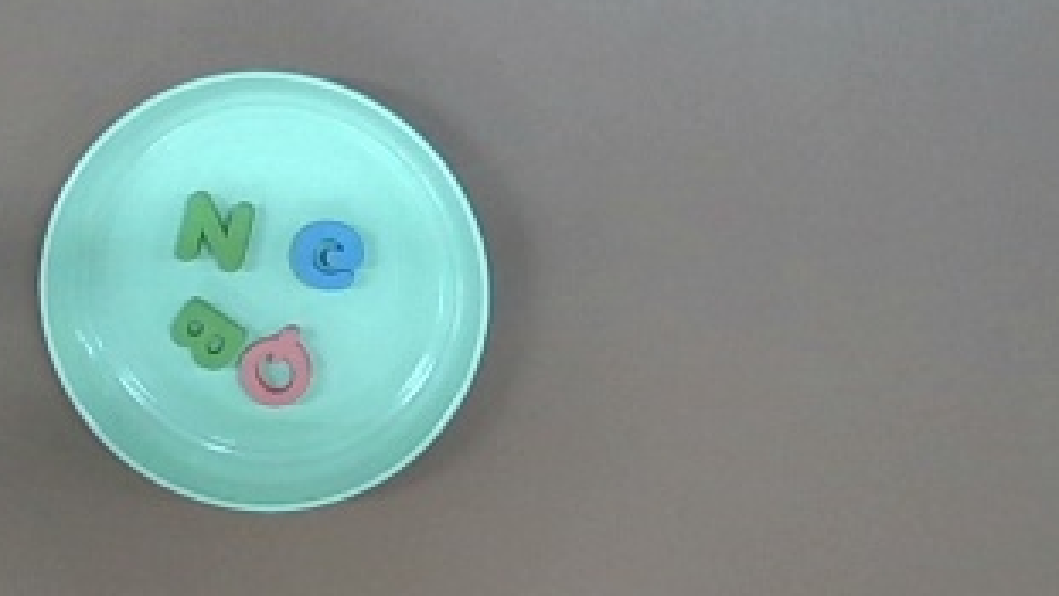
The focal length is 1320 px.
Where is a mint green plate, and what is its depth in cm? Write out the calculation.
Pixel: (233, 427)
Edges: (42, 292), (488, 292)
Span in pixels = 488 − 42 = 446 px
Physical span ≈ 19.7 cm
Depth = focal length × physical span ÷ span in pixels = 1320 × 19.7 ÷ 446 = 58.3 cm
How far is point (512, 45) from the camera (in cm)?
58.7
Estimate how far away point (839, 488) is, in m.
0.618
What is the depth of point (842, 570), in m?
0.624
